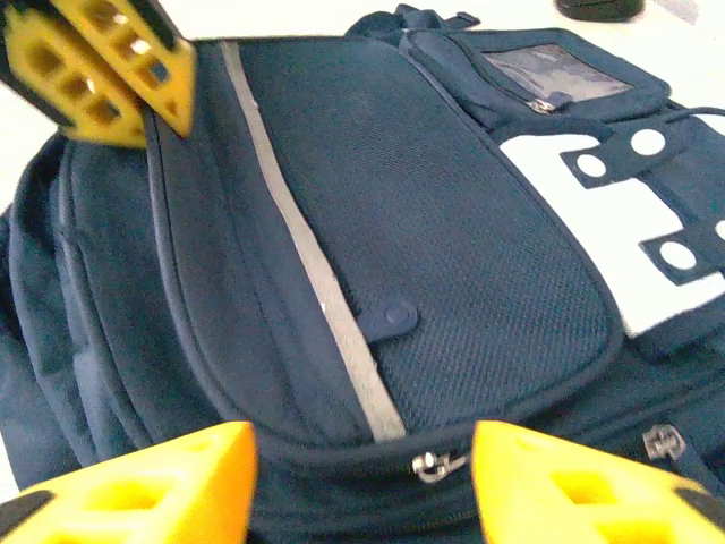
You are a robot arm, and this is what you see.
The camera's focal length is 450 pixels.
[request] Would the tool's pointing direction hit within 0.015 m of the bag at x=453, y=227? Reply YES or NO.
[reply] NO
